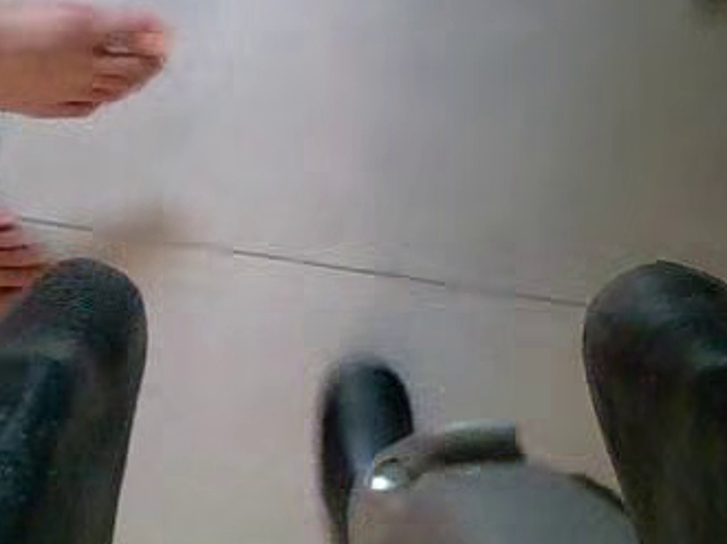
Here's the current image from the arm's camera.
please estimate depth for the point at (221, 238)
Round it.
26 inches

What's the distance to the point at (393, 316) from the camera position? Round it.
26 inches

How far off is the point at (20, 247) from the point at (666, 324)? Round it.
24 inches

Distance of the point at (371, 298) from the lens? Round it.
26 inches

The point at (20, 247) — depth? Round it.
25 inches

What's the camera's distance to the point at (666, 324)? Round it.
4 inches

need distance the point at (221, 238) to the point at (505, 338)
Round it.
9 inches

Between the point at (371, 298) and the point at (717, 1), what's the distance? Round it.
13 inches

